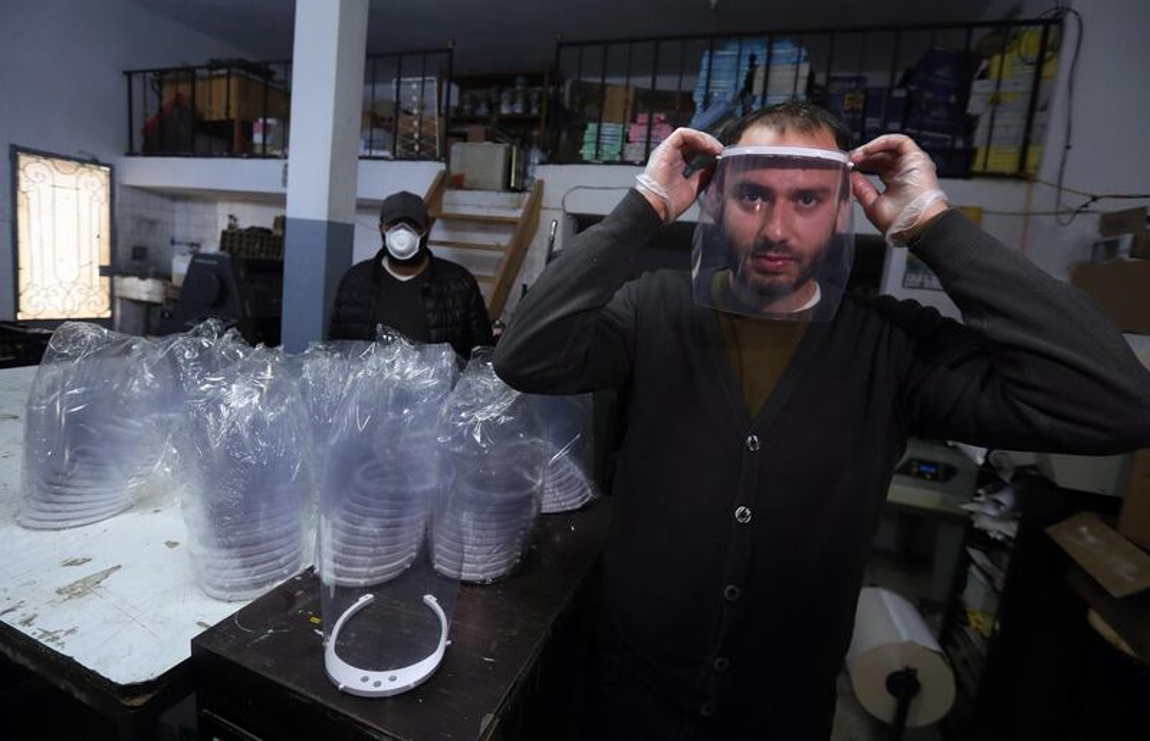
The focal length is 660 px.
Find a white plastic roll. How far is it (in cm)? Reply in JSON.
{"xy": [893, 653], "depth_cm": 167.2}
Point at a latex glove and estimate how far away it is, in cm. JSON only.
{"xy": [900, 187], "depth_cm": 91.7}
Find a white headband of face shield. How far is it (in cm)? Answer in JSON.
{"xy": [789, 153], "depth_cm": 85.6}
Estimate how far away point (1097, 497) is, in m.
1.56
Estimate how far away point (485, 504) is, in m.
0.94
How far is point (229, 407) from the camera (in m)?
0.93
